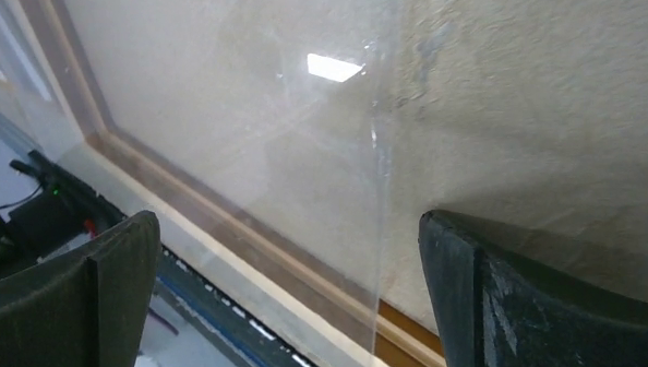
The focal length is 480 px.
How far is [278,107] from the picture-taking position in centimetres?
17.3

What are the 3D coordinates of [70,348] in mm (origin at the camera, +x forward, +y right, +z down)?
(87, -48, 31)

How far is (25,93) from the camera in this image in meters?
0.431

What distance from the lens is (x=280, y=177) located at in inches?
7.90

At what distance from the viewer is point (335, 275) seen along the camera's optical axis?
8.49 inches

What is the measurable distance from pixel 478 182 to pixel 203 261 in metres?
0.259

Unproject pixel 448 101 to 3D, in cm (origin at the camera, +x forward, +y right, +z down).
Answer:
(12.3, 3.2, -2.1)

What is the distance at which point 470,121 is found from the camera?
122 millimetres

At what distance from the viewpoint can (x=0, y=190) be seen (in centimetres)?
73.3

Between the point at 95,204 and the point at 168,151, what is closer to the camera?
the point at 168,151

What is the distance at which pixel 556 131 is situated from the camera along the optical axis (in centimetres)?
10.9

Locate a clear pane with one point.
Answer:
(261, 119)

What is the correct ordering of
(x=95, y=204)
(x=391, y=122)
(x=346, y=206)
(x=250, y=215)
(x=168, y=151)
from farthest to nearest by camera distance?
1. (x=95, y=204)
2. (x=168, y=151)
3. (x=250, y=215)
4. (x=346, y=206)
5. (x=391, y=122)

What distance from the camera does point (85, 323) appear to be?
3.67 inches

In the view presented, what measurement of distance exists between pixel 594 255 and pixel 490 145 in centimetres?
3.7

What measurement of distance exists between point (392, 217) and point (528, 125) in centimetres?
6.5

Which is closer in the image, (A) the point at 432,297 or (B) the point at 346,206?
(A) the point at 432,297

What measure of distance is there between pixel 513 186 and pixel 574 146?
0.020 metres
